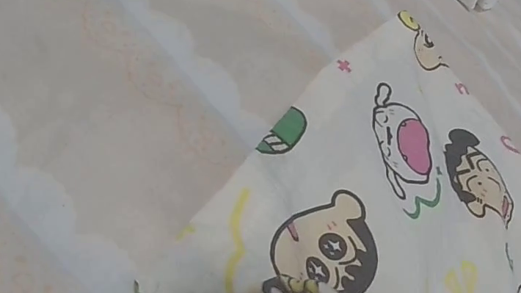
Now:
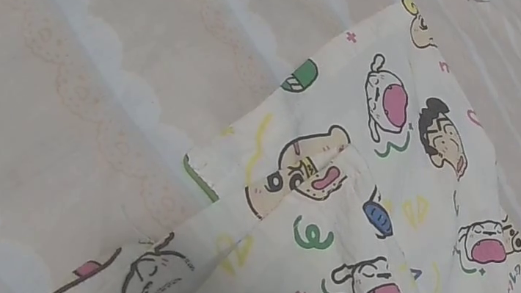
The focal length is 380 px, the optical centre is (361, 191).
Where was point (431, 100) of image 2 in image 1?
[455, 133]
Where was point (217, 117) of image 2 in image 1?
[161, 212]
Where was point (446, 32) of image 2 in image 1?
[454, 48]
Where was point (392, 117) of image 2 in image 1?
[414, 163]
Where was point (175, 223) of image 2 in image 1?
out of view
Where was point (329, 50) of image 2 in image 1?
[316, 89]
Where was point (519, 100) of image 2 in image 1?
out of view
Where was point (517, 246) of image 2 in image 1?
out of view
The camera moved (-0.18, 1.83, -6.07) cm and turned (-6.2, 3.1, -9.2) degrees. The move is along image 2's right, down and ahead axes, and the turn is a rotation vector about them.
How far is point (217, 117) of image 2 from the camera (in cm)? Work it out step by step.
Same point in image 1: (161, 212)
Lens distortion: too large to triangulate
Depth ≈ 17.1 cm
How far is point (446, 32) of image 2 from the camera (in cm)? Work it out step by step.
Same point in image 1: (454, 48)
Lens distortion: too large to triangulate
Depth ≈ 34.7 cm
